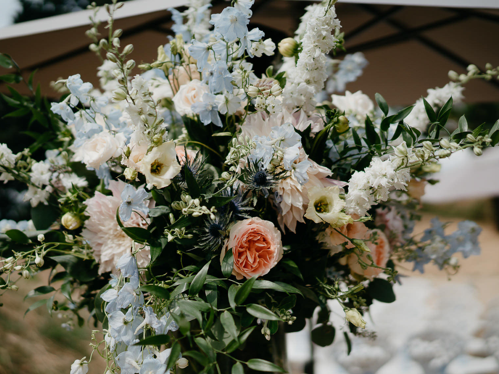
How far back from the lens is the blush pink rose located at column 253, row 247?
The blush pink rose located at column 253, row 247 is at a depth of 61.7 centimeters.
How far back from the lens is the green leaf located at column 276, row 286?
The green leaf located at column 276, row 286 is at a depth of 59.3 centimeters.
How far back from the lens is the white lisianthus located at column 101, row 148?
The white lisianthus located at column 101, row 148 is at a depth of 64.7 centimeters.
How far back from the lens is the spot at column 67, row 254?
The spot at column 67, row 254 is at a depth of 74.0 centimeters.
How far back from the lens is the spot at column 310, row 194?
The spot at column 310, row 194 is at a depth of 62.9 centimeters.
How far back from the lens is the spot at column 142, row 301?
The spot at column 142, row 301 is at a depth of 59.2 centimeters.
